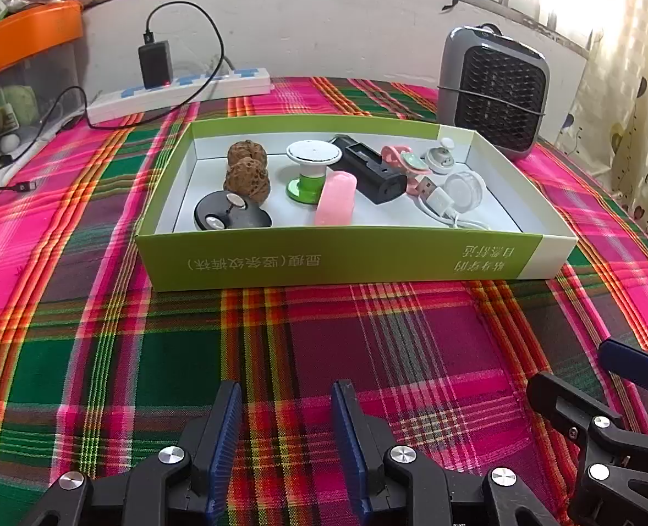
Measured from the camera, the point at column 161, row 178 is 6.5 inches away.
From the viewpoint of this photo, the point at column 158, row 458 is 2.6 inches away.
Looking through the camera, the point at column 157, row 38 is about 17.6 inches away.
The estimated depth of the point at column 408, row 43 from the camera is 20.3 inches.
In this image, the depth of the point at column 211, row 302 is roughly 5.9 inches.
